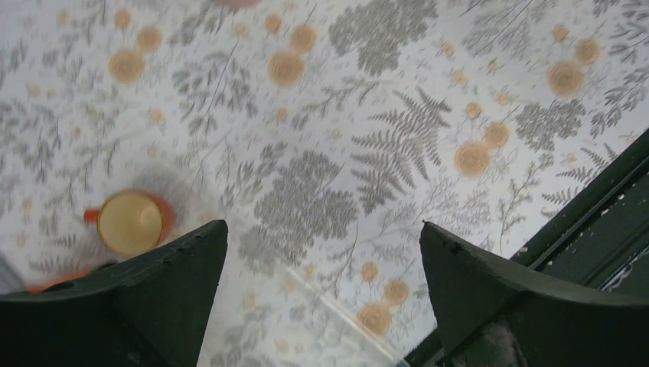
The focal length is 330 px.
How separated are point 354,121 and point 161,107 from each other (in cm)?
22.1

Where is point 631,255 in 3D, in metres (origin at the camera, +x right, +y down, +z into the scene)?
(0.352, 0.079, 0.375)

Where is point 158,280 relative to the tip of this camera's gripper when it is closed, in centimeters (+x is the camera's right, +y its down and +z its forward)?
(-4.4, 0.7, -6.0)

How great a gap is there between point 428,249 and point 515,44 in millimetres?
359

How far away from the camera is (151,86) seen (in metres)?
0.373

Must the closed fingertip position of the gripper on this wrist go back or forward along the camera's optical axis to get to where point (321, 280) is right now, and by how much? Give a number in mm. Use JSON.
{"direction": "forward", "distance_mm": 223}

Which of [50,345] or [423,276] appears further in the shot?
[423,276]

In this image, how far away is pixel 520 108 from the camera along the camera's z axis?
0.379 meters

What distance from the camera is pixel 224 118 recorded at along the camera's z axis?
1.227ft

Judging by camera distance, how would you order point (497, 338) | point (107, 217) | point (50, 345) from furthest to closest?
point (107, 217) > point (497, 338) > point (50, 345)

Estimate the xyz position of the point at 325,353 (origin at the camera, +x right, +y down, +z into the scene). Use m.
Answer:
(-0.001, 0.189, 0.370)

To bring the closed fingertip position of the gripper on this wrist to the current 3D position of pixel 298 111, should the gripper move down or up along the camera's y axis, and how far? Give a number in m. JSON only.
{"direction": "up", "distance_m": 0.105}

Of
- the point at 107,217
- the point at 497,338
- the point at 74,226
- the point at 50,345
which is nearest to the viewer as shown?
the point at 50,345

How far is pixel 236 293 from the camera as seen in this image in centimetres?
37.0

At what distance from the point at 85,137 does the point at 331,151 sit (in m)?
0.281

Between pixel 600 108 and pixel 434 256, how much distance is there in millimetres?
395

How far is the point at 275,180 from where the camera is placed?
1.225 ft

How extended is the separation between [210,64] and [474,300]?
14.73 inches

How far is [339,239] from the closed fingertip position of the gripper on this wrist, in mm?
228

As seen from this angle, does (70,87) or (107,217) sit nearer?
(107,217)

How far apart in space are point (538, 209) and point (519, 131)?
9.3 cm

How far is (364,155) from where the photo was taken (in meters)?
0.375

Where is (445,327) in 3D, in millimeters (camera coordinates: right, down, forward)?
(43, 50, 117)

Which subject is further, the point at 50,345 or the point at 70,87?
the point at 70,87

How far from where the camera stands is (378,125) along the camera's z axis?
0.376 m

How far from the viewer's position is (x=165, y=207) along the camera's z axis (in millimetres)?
327

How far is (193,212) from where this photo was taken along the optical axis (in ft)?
1.218
